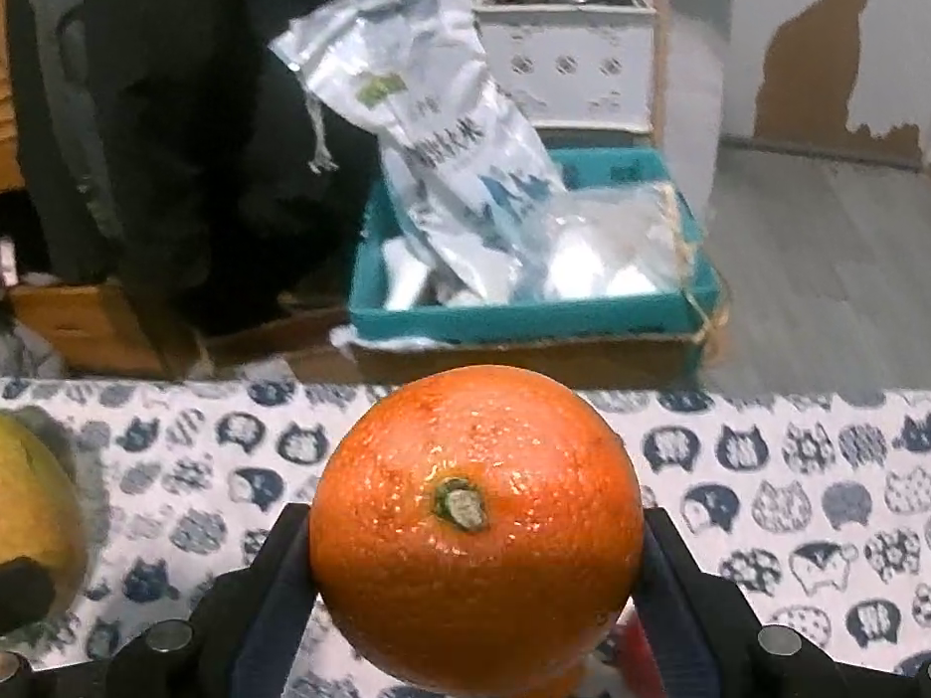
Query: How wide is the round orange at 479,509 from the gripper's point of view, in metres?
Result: 0.05 metres
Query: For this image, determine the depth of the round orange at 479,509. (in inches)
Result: 3 inches
